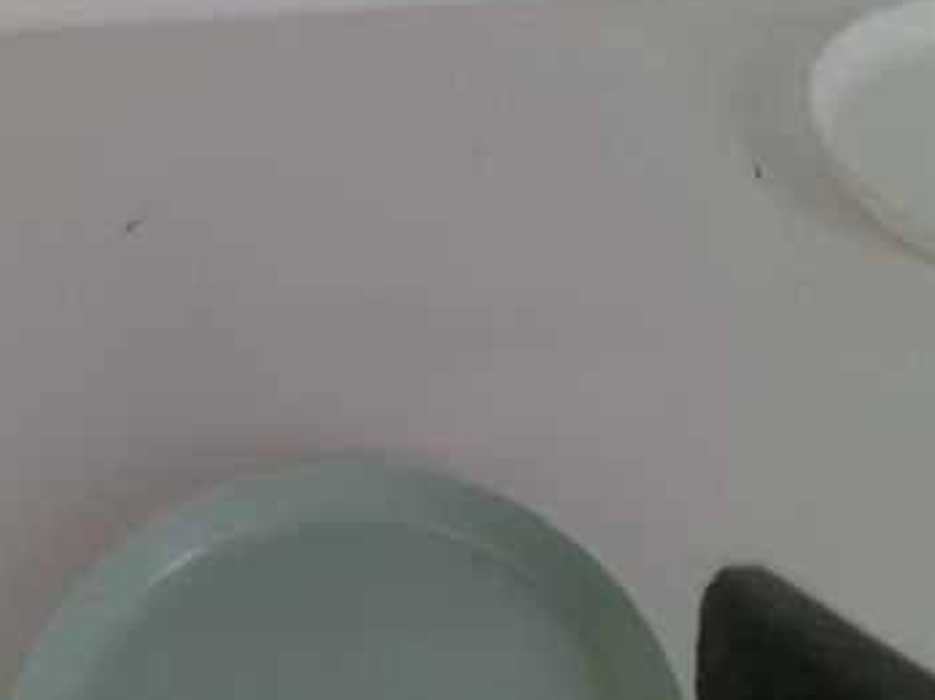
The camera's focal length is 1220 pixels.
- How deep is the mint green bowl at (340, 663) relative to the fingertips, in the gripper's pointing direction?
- about 20.5 cm
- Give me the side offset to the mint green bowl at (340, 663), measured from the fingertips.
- 0.9 cm to the right
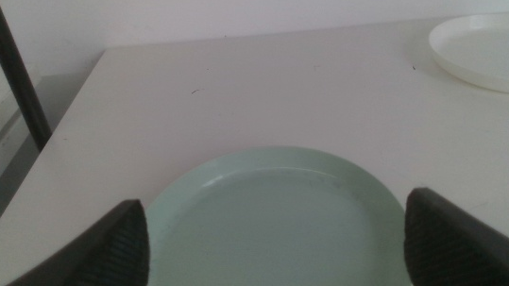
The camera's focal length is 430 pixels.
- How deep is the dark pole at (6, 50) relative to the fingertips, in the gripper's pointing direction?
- about 29.8 cm
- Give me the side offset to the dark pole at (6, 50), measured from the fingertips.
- 24.6 cm to the left
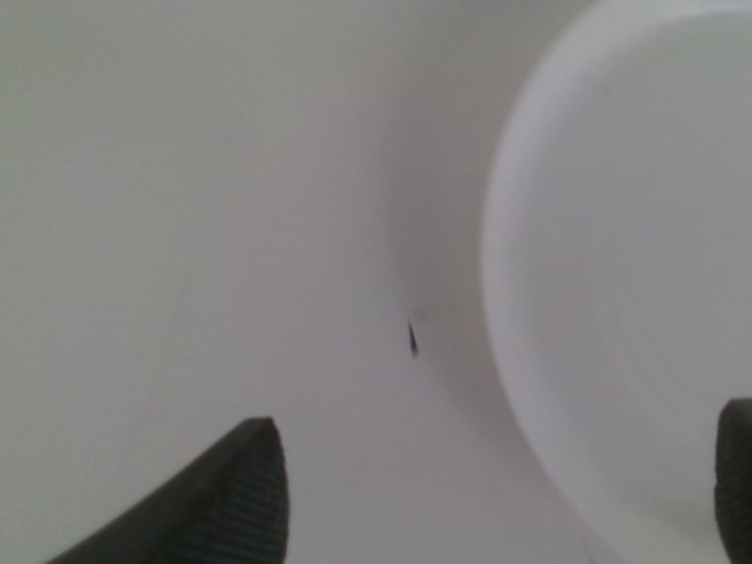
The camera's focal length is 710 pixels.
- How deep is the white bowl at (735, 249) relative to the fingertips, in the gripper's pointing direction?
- about 12.0 cm
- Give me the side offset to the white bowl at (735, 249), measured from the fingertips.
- 7.8 cm to the right
